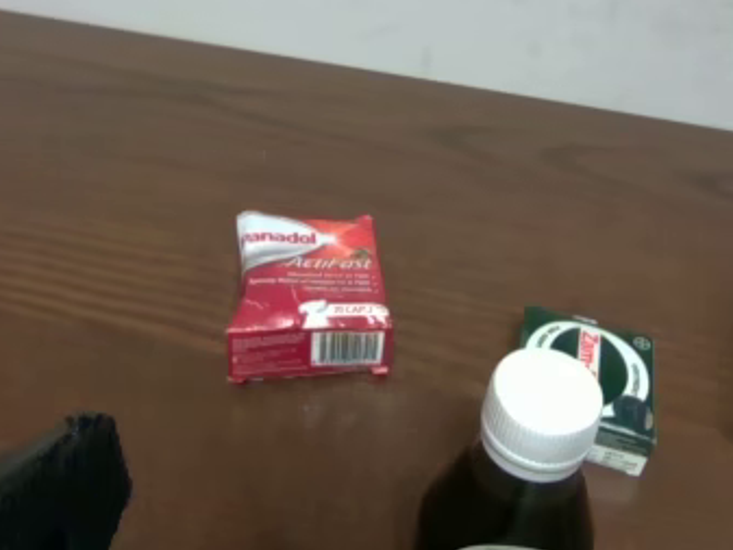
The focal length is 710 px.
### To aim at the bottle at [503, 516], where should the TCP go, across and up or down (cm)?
Shift it 1.7 cm right and 8.6 cm down.

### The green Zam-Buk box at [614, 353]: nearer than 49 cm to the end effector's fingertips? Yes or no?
yes

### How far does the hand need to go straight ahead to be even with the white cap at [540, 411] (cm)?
About 6.2 cm.

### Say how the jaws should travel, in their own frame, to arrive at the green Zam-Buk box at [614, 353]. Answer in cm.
Shift 7.7 cm right, 13.1 cm down and 18.3 cm forward.

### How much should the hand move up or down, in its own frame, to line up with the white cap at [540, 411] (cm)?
The up/down move of the end effector in its own frame that lines it up with the white cap at [540, 411] is 5.3 cm down.

